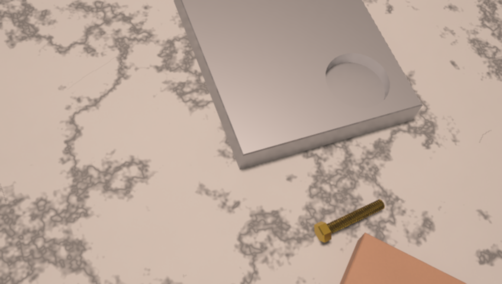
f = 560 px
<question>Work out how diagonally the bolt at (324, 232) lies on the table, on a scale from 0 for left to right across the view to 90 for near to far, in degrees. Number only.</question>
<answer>27</answer>
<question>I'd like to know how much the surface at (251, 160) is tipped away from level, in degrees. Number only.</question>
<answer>90</answer>
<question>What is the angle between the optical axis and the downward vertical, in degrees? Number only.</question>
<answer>29</answer>
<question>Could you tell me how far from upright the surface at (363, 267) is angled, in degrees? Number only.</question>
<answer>90</answer>
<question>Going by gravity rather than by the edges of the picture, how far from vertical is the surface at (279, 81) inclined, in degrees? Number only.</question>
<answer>90</answer>
